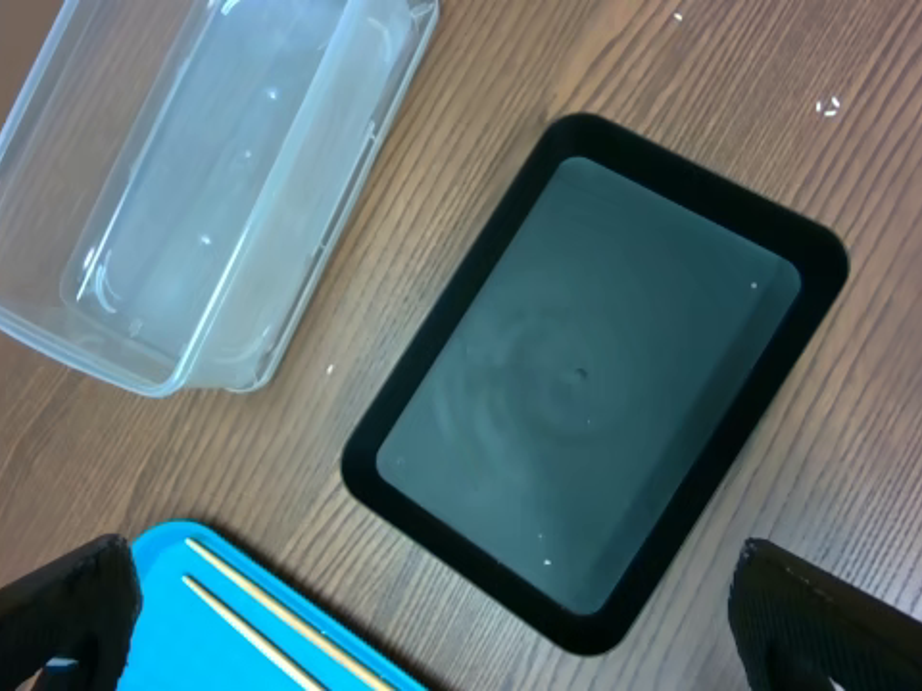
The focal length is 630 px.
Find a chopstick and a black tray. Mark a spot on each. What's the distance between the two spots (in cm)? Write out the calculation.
Chopstick: at (340, 659), depth: about 38.7 cm
Black tray: at (617, 334), depth: about 38.6 cm
Difference in the image plane: about 26.6 cm
Depth difference = 38.7 - 38.6 = 0.1 cm
Straight-line distance = sqrt(difference in the image plane^2 + depth difference^2) = sqrt(26.6^2 + 0.1^2) = 26.6 cm
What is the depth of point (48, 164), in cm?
41.0
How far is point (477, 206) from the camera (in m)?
0.419
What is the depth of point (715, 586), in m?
0.357
